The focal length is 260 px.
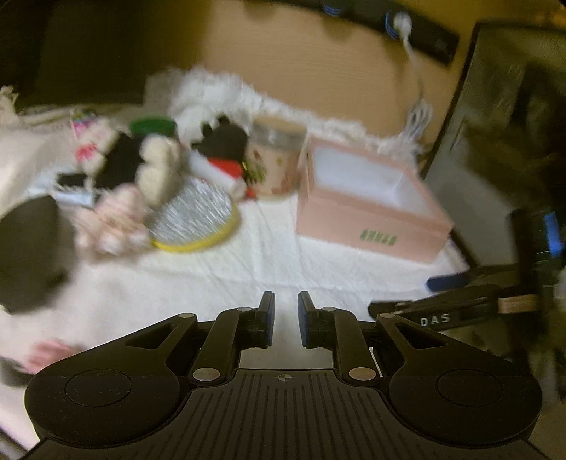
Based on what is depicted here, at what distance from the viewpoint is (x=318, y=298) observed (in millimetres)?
242

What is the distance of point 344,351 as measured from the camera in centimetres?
7.1

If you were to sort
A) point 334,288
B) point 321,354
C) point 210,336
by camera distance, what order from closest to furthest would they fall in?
point 210,336, point 321,354, point 334,288

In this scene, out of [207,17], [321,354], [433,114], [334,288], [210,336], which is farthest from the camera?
[433,114]

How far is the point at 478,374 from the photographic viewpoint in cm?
4.9

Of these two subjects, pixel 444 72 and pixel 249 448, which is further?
pixel 444 72

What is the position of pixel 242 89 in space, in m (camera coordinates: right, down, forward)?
(-0.075, -0.262, 0.427)

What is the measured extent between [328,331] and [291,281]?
0.154 metres

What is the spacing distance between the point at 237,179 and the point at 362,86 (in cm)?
34.5

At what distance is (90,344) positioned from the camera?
0.144 meters

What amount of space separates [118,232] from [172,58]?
40.1cm

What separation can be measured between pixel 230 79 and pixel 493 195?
1.632ft

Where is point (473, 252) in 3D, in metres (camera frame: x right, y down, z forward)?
(0.285, 0.029, 0.321)

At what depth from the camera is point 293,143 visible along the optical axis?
1.032ft

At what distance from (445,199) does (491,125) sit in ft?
0.584

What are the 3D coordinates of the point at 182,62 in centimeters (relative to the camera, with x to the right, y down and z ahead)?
(-19.6, -33.2, 40.5)

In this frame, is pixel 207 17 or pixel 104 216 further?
pixel 207 17

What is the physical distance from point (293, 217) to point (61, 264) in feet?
0.920

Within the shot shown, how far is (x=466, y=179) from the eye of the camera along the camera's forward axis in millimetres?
393

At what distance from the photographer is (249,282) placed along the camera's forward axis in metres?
0.238

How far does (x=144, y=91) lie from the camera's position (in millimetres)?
326

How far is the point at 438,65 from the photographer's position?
40.4 cm

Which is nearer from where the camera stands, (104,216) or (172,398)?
(172,398)
